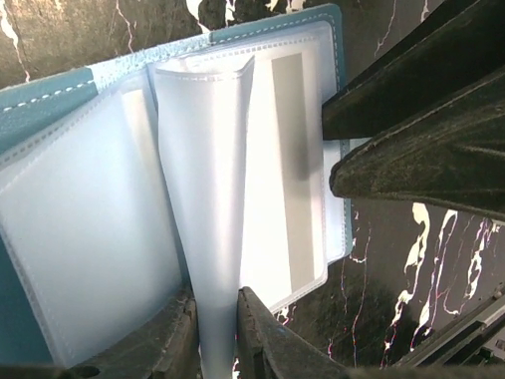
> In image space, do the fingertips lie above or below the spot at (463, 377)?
Above.
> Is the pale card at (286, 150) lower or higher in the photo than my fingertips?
Higher.
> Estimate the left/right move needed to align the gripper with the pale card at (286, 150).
Right by 24 mm.
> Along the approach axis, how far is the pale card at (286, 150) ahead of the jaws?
About 35 mm.
